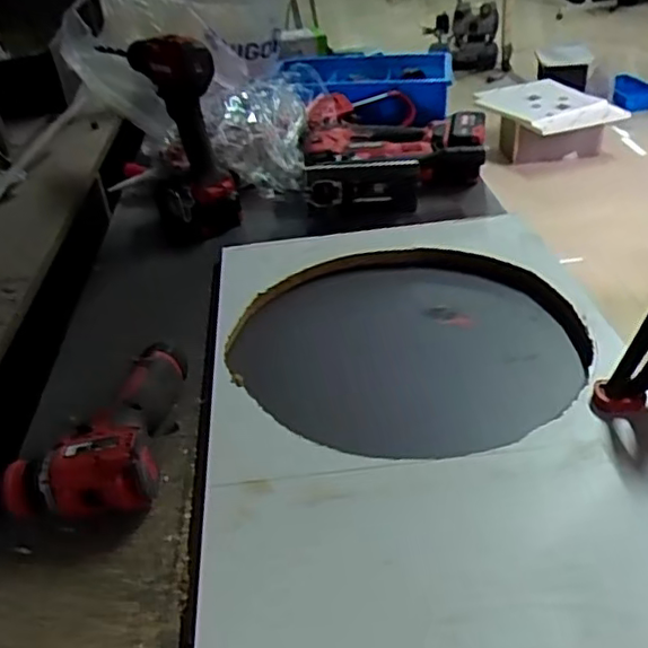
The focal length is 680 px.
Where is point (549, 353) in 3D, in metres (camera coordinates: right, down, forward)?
(0.219, 0.029, 0.664)

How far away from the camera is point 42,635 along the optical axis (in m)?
0.467

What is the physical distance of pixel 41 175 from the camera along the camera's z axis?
941 mm

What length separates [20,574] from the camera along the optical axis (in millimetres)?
510

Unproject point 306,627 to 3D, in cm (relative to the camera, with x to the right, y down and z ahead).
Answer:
(-1.1, 19.6, 44.1)

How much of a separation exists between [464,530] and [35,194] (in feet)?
2.310

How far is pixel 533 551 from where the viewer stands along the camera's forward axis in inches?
18.35

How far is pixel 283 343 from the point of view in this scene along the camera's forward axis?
0.715 m

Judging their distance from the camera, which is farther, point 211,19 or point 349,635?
point 211,19

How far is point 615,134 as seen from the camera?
2.652 m

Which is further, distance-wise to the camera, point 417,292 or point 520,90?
point 520,90

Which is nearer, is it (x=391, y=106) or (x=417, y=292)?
(x=417, y=292)

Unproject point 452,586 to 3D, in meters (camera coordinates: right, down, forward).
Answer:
(0.084, 0.171, 0.446)

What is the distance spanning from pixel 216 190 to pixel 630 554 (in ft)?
2.108

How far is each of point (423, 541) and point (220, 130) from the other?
0.705 metres

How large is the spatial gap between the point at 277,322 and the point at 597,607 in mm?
417

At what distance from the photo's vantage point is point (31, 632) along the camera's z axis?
0.469 m

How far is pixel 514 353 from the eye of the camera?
68.0 centimetres

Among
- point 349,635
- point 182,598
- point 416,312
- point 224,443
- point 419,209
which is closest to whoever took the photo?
point 349,635

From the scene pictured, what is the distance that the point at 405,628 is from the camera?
429 millimetres

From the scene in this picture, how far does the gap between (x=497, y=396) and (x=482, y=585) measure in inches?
9.51

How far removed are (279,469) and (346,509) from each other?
68 millimetres

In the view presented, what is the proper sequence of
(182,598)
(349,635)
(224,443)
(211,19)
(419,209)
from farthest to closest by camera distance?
(211,19)
(419,209)
(224,443)
(182,598)
(349,635)
